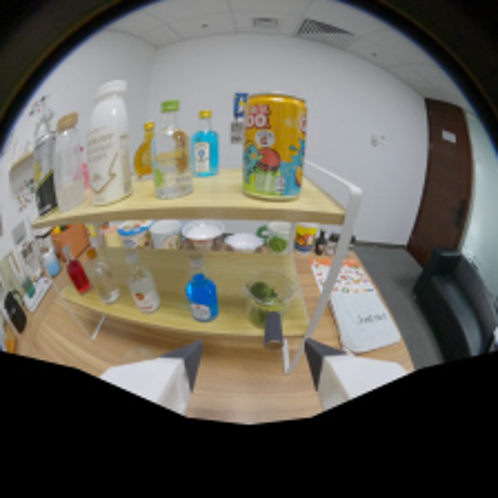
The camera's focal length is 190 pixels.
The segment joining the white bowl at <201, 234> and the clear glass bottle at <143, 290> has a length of 43.0 centimeters.
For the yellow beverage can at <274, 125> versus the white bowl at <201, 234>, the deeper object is the white bowl.
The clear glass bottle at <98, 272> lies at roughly 22.7 centimeters from the camera.
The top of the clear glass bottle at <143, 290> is 25.2 centimeters above the work surface.
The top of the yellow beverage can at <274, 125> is 41.6 centimeters above the work surface.
